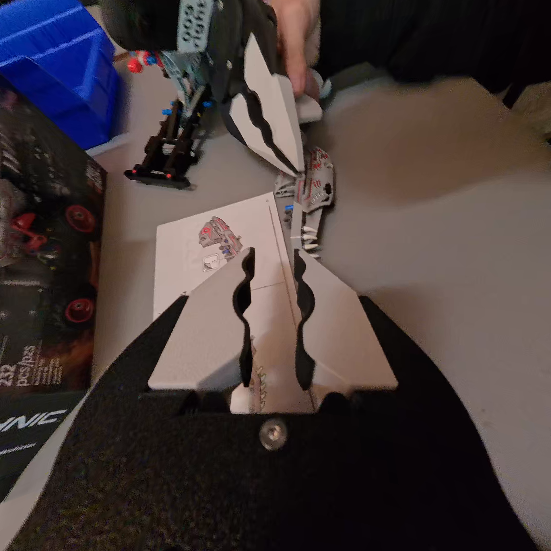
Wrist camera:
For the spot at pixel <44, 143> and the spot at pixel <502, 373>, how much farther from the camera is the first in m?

0.078

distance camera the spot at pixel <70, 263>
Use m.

0.207

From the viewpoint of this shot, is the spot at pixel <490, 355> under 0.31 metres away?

yep

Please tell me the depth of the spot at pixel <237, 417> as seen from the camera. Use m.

0.053

